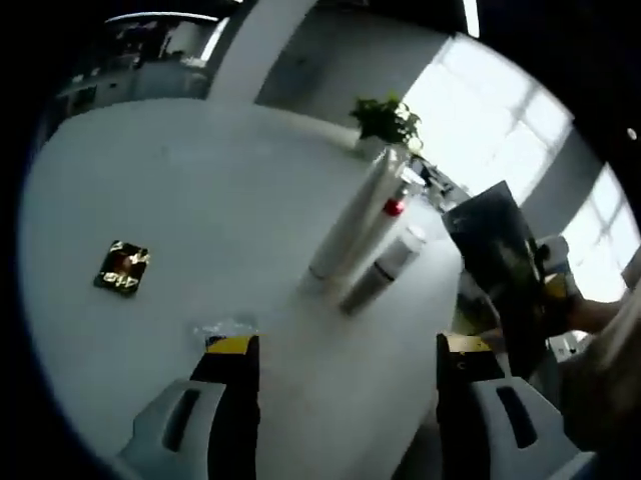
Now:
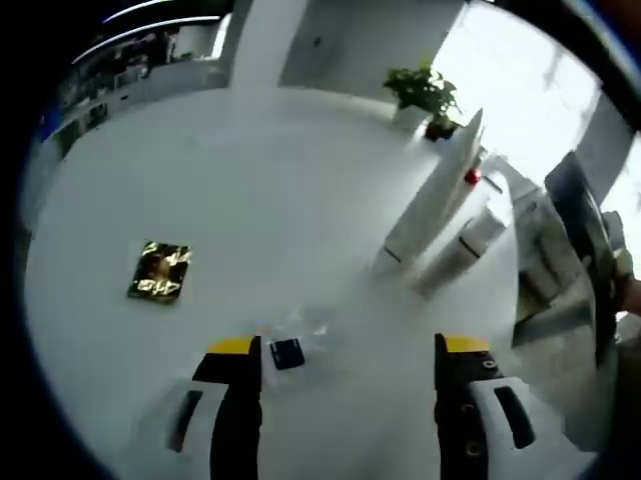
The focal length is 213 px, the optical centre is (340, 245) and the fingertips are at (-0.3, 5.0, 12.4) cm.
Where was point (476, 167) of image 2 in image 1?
[398, 199]
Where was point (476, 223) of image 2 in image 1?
[389, 249]
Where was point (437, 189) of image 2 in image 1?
[353, 217]
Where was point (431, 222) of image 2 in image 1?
[348, 246]
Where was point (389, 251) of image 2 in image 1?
[312, 270]
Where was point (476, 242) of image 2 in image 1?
[389, 267]
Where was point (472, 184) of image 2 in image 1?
[393, 215]
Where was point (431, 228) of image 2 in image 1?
[349, 252]
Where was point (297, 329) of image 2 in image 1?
[230, 331]
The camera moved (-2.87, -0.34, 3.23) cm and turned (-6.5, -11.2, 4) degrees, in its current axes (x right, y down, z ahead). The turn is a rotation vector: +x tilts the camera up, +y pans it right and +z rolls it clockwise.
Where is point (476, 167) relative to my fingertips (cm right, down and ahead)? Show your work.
Match in image 1: (398, 199)
Lens distortion: too large to triangulate
Depth ≈ 16.3 cm
Right of the camera ≈ 13.0 cm
Down from the camera ≈ -7.5 cm
Offset = (right, down, depth) - fingertips = (13.0, -7.5, 16.3) - (-0.3, 5.0, 12.4) = (13.3, -12.5, 3.9) cm
If I closed now, would that point be between the fingertips? no
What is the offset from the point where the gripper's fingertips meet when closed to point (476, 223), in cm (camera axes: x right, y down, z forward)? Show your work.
Match in image 1: (389, 249)
Lens distortion: too large to triangulate
Depth ≈ 15.2 cm
Right of the camera ≈ 11.4 cm
Down from the camera ≈ -1.9 cm
Offset = (right, down, depth) - fingertips = (11.4, -1.9, 15.2) - (-0.3, 5.0, 12.4) = (11.7, -6.9, 2.8) cm
If I closed now, would that point be between the fingertips? no
